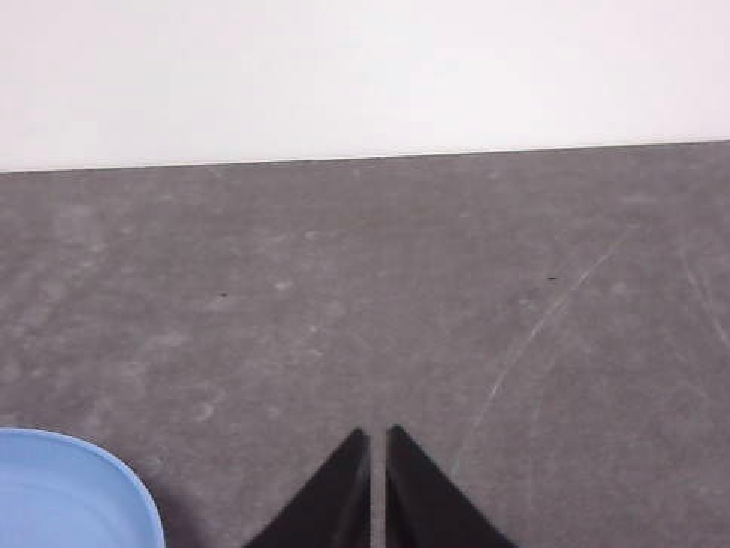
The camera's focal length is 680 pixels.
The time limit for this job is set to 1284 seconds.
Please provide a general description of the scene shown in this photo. The photo shows a grey, scuffed surface with several pale scratches and marks, bordered by a plain white area at the top. Part of a round, light blue dish is visible in the lower left corner. The dark fingers of a gripper extend into view from the bottom edge.
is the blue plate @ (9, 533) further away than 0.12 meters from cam Yes
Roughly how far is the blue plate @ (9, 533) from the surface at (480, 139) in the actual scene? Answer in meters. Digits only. 0.577
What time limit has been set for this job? The time limit for this job is 1284 seconds.
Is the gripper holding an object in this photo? No, the gripper is not holding an object.
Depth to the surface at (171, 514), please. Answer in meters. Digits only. 0.295
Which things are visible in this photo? A light blue round dish, a grey scuffed surface, a plain white area and the dark fingers of a gripper are visible.
